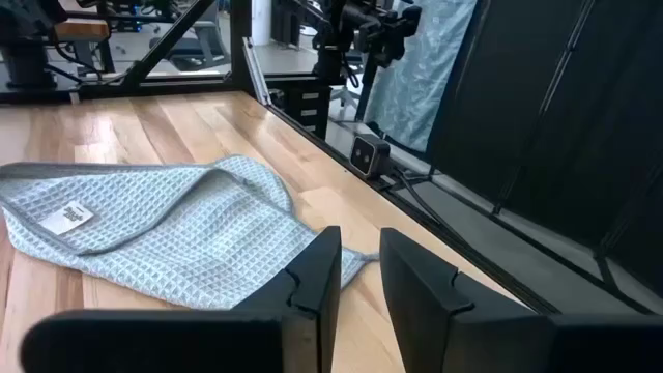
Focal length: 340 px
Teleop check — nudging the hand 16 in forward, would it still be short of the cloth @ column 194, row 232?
No
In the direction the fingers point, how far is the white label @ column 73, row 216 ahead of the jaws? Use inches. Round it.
7 in
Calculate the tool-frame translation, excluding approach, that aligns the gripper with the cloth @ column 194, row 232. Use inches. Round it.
6 in to the left, then 4 in down
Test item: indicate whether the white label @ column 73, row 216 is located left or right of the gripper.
Left
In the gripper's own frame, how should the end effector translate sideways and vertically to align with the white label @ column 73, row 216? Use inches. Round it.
10 in to the left, then 3 in down
